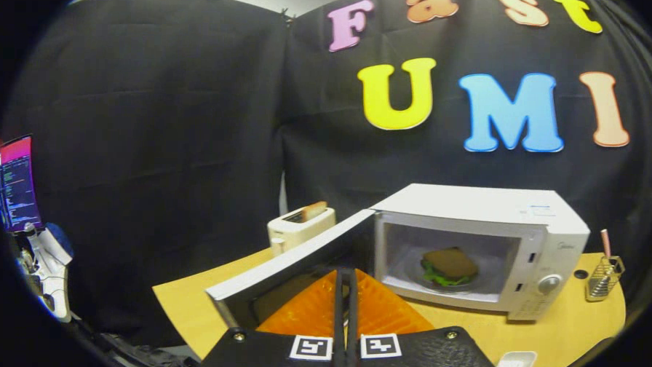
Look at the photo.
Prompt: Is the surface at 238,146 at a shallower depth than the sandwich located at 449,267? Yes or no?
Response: No

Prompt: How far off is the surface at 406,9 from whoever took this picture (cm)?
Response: 70.3 cm

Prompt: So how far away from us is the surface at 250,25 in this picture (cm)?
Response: 91.9 cm

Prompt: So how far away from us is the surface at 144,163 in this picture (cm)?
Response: 73.1 cm

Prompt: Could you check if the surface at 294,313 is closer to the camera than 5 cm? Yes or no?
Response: No

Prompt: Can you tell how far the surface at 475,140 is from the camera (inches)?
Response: 26.2 in

